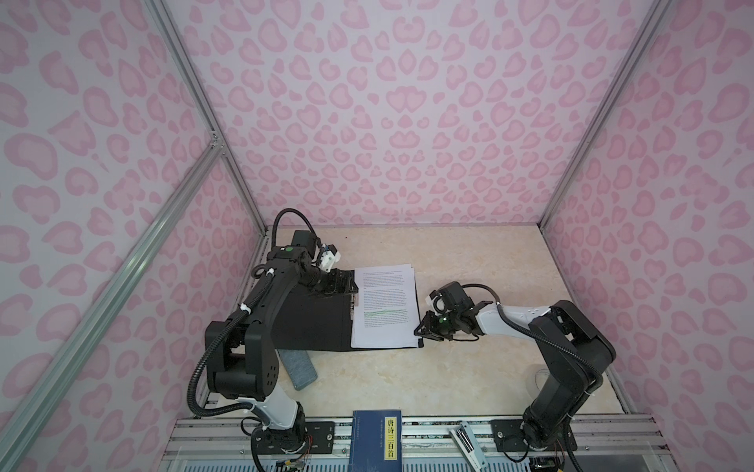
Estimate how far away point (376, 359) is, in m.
0.879
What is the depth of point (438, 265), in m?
1.106
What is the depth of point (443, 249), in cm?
115.7
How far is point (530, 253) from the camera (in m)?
1.145
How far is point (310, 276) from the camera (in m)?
0.718
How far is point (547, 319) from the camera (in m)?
0.509
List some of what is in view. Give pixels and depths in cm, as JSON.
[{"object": "white clip on rail", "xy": [462, 432], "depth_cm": 73.7}, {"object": "grey sponge eraser", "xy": [302, 373], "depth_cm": 82.6}]
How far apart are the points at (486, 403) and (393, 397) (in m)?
0.257
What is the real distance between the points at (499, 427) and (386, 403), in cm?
30.0
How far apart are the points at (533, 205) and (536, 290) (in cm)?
36.8
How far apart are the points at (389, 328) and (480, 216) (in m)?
0.627
